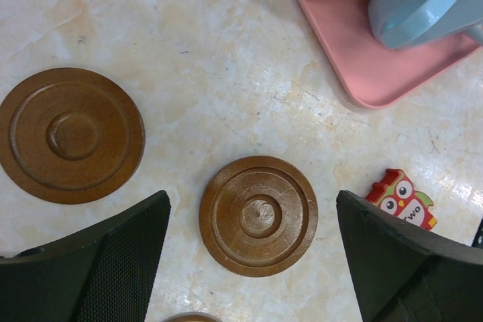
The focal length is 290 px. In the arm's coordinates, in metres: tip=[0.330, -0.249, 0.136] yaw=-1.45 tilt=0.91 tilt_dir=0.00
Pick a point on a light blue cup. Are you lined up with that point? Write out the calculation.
Light blue cup: pixel (410, 23)
Spot straight below the gripper: (234, 186)
Offset right in the image ≈ 0.129 m
Offset up in the image ≈ 0.128 m
Image right, in the arm's axes = (cos(yaw), sin(yaw)) = (cos(-1.45), sin(-1.45)) = (0.121, -0.993)
Image up, in the arm's axes = (-sin(yaw), cos(yaw)) = (0.993, 0.121)
Move = offset right × image right + offset up × image up = 0.129 × (0.121, -0.993) + 0.128 × (0.993, 0.121) = (0.143, -0.113) m
Target = tip + move = (0.330, -0.249) + (0.143, -0.113) = (0.473, -0.362) m
Length of the move = √(0.143² + (-0.113)²) = 0.182 m
Lined up (within 0.02 m)? 0.182 ≥ 0.02, so no
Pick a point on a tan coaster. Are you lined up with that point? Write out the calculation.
Tan coaster: pixel (69, 127)
Spot straight below the gripper: (234, 186)
Offset right in the image ≈ -0.135 m
Offset up in the image ≈ 0.050 m
Image right, in the arm's axes = (cos(yaw), sin(yaw)) = (cos(-1.45), sin(-1.45)) = (0.121, -0.993)
Image up, in the arm's axes = (-sin(yaw), cos(yaw)) = (0.993, 0.121)
Move = offset right × image right + offset up × image up = -0.135 × (0.121, -0.993) + 0.050 × (0.993, 0.121) = (0.033, 0.140) m
Target = tip + move = (0.330, -0.249) + (0.033, 0.140) = (0.363, -0.109) m
Length of the move = √(0.033² + 0.140²) = 0.144 m
Lined up (within 0.02 m)? 0.144 ≥ 0.02, so no
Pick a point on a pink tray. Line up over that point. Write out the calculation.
Pink tray: pixel (381, 73)
Spot straight below the gripper: (234, 186)
Offset right in the image ≈ 0.150 m
Offset up in the image ≈ 0.114 m
Image right, in the arm's axes = (cos(yaw), sin(yaw)) = (cos(-1.45), sin(-1.45)) = (0.121, -0.993)
Image up, in the arm's axes = (-sin(yaw), cos(yaw)) = (0.993, 0.121)
Move = offset right × image right + offset up × image up = 0.150 × (0.121, -0.993) + 0.114 × (0.993, 0.121) = (0.131, -0.135) m
Target = tip + move = (0.330, -0.249) + (0.131, -0.135) = (0.461, -0.384) m
Length of the move = √(0.131² + (-0.135)²) = 0.188 m
Lined up before moving (within 0.02 m)? 0.188 ≥ 0.02, so no
